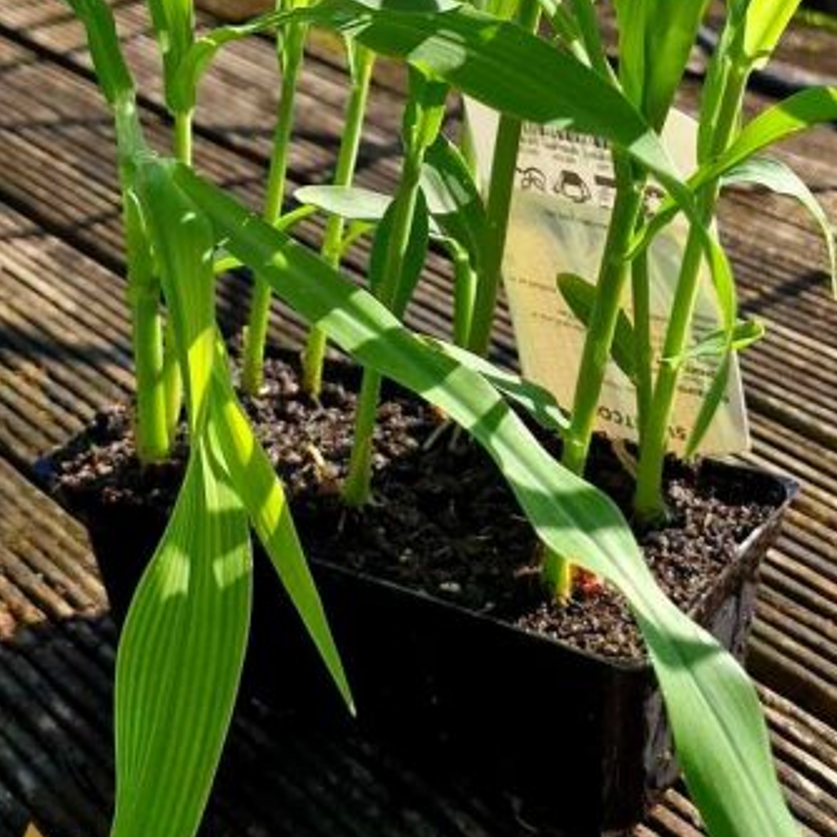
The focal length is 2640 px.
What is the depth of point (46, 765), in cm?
53.3
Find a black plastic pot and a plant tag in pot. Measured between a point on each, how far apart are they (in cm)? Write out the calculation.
Black plastic pot: pixel (474, 672), depth ≈ 51.2 cm
Plant tag in pot: pixel (575, 254), depth ≈ 55.8 cm
Offset in the image plane ≈ 8.2 cm
Depth offset = 55.8 - 51.2 = 4.6 cm
Total distance = √(offset in the image plane² + depth offset²) = √(8.2² + 4.6²) = 9.4 cm
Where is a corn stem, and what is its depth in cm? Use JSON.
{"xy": [597, 347], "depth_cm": 50.9}
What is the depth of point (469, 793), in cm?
53.0
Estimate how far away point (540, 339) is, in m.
0.577
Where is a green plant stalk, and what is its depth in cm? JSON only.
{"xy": [685, 291], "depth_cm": 52.3}
